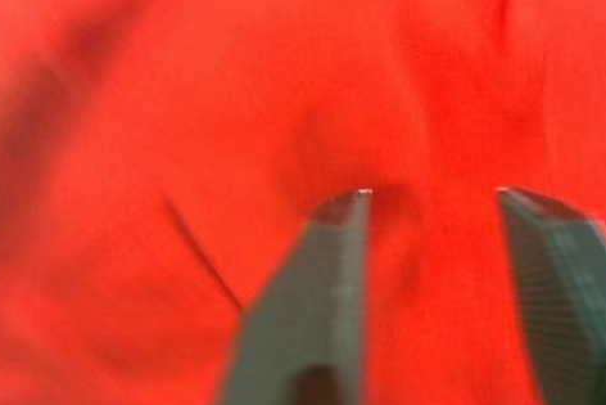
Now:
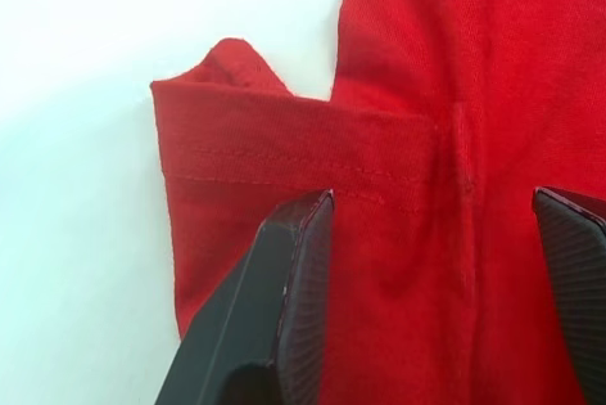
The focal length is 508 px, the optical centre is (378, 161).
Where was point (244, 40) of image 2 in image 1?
out of view
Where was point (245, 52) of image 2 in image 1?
out of view
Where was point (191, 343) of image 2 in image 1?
on the gripper
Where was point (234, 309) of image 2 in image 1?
on the gripper
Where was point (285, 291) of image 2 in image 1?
on the gripper
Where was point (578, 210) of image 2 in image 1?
on the gripper
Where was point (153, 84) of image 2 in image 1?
out of view
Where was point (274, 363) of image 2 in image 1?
on the gripper
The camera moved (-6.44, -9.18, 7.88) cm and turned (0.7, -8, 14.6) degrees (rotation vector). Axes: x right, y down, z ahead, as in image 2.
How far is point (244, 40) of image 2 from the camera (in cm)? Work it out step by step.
Same point in image 1: out of view, so can't triangulate
Estimated depth ≈ 13.2 cm
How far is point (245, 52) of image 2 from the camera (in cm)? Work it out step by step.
Same point in image 1: out of view, so can't triangulate
Estimated depth ≈ 12.6 cm
